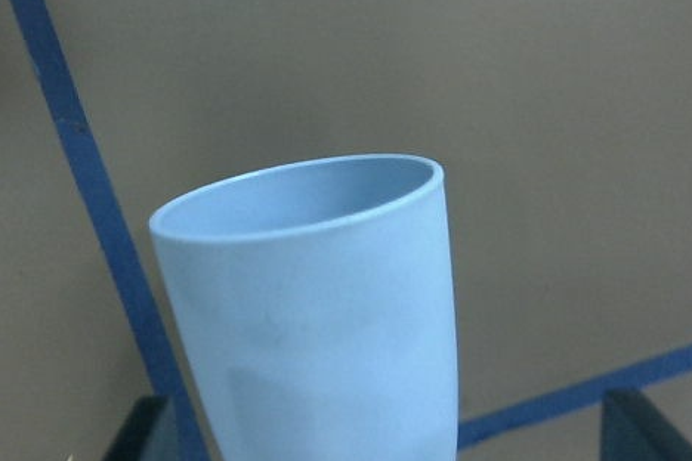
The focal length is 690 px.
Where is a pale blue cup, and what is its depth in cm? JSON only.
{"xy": [308, 269], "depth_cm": 14.6}
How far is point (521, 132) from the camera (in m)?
0.23
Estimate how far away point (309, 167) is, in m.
0.22
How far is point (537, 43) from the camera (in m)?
0.23
